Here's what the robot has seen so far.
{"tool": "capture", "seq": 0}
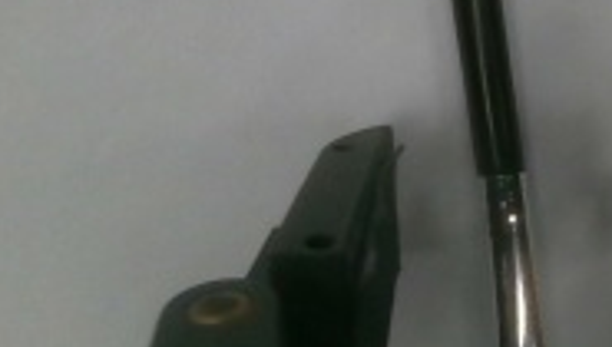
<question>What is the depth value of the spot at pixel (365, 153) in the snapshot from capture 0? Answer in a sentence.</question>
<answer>Along the camera's viewing axis, the spot at pixel (365, 153) in the snapshot from capture 0 is 89 millimetres out.</answer>
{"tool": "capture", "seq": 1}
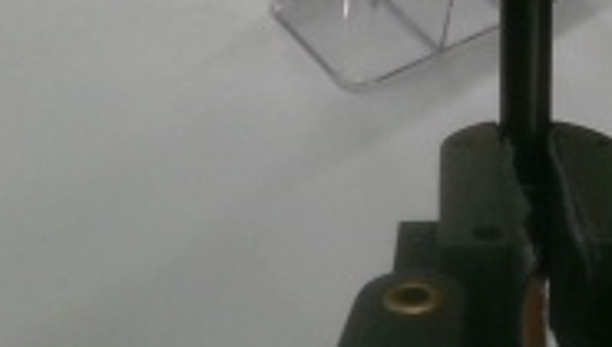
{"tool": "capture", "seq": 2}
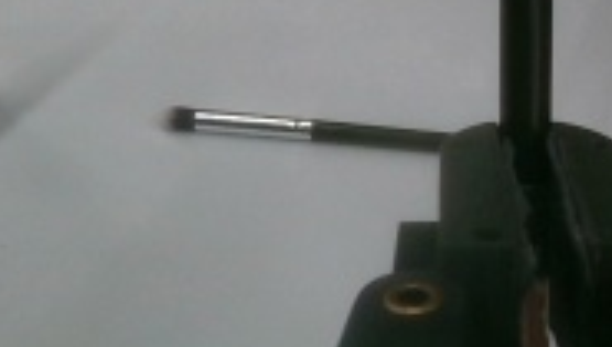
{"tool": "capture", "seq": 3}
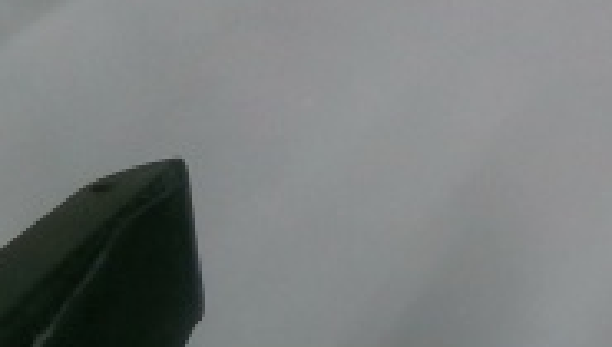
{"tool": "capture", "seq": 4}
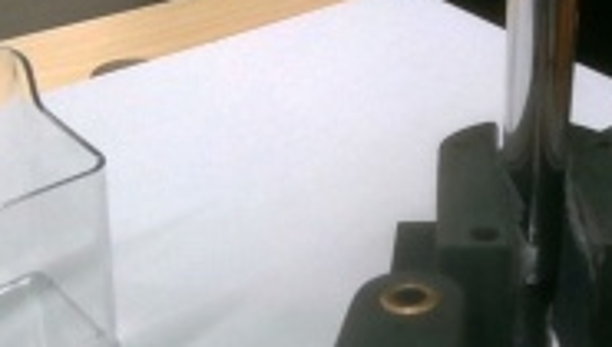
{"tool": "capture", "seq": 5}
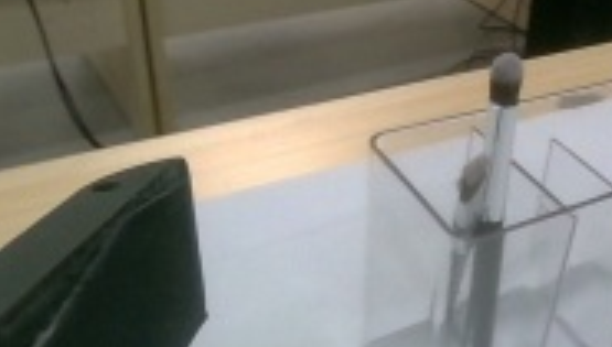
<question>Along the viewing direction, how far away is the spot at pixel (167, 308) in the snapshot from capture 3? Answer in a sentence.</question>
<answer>The spot at pixel (167, 308) in the snapshot from capture 3 is at a depth of 88 millimetres.</answer>
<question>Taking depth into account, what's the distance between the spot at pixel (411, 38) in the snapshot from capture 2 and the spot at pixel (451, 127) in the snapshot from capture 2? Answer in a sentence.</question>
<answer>From the spot at pixel (411, 38) in the snapshot from capture 2 to the spot at pixel (451, 127) in the snapshot from capture 2 it is 50 millimetres.</answer>
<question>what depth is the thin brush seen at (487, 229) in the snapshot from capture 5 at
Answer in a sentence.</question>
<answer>Measured from the camera, the thin brush seen at (487, 229) in the snapshot from capture 5 is 196 millimetres away.</answer>
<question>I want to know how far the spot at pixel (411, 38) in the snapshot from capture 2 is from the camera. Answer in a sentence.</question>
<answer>The spot at pixel (411, 38) in the snapshot from capture 2 lies at roughly 300 millimetres from the camera.</answer>
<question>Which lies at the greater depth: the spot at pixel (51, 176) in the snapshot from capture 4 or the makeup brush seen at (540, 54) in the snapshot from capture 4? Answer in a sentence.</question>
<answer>Between the spot at pixel (51, 176) in the snapshot from capture 4 and the makeup brush seen at (540, 54) in the snapshot from capture 4, the greater distance from the camera belongs to the spot at pixel (51, 176) in the snapshot from capture 4.</answer>
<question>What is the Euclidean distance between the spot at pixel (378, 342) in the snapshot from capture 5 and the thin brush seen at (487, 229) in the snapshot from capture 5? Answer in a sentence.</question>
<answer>The thin brush seen at (487, 229) in the snapshot from capture 5 lies at a distance from the spot at pixel (378, 342) in the snapshot from capture 5 of about 91 millimetres.</answer>
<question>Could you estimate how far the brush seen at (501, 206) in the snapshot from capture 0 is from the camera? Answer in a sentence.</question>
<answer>The brush seen at (501, 206) in the snapshot from capture 0 has a depth from the camera of 109 millimetres.</answer>
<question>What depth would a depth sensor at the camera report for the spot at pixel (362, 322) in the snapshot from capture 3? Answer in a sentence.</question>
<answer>The range from the camera to the spot at pixel (362, 322) in the snapshot from capture 3 is 171 millimetres.</answer>
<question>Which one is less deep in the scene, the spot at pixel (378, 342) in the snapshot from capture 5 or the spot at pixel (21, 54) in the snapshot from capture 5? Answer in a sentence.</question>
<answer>Weighing the spot at pixel (378, 342) in the snapshot from capture 5 against the spot at pixel (21, 54) in the snapshot from capture 5 for camera distance, the nearer is the spot at pixel (378, 342) in the snapshot from capture 5.</answer>
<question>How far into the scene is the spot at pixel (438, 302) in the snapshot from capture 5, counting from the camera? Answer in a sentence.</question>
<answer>The estimated depth of the spot at pixel (438, 302) in the snapshot from capture 5 from the camera is 215 millimetres.</answer>
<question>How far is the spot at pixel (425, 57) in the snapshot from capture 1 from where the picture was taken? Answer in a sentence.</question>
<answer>From the lens, the spot at pixel (425, 57) in the snapshot from capture 1 is about 270 millimetres away.</answer>
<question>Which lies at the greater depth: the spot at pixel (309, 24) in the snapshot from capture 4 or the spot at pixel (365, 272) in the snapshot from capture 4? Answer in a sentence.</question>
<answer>From the camera's viewpoint, the farther of the spot at pixel (309, 24) in the snapshot from capture 4 and the spot at pixel (365, 272) in the snapshot from capture 4 is the spot at pixel (309, 24) in the snapshot from capture 4.</answer>
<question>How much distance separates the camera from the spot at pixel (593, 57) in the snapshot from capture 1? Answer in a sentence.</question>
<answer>The estimated depth of the spot at pixel (593, 57) in the snapshot from capture 1 from the camera is 276 millimetres.</answer>
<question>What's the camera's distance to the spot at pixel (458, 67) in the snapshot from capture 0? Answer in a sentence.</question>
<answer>By my estimate, the spot at pixel (458, 67) in the snapshot from capture 0 is 109 millimetres from the camera.</answer>
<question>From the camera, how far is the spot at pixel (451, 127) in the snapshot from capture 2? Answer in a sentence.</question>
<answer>Looking through the camera, the spot at pixel (451, 127) in the snapshot from capture 2 is about 271 millimetres away.</answer>
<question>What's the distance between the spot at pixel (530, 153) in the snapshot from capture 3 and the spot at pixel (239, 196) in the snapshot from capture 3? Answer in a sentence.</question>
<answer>Measured point to point, the spot at pixel (530, 153) in the snapshot from capture 3 and the spot at pixel (239, 196) in the snapshot from capture 3 are 77 millimetres apart.</answer>
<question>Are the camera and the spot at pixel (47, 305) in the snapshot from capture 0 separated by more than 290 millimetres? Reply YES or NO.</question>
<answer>NO.</answer>
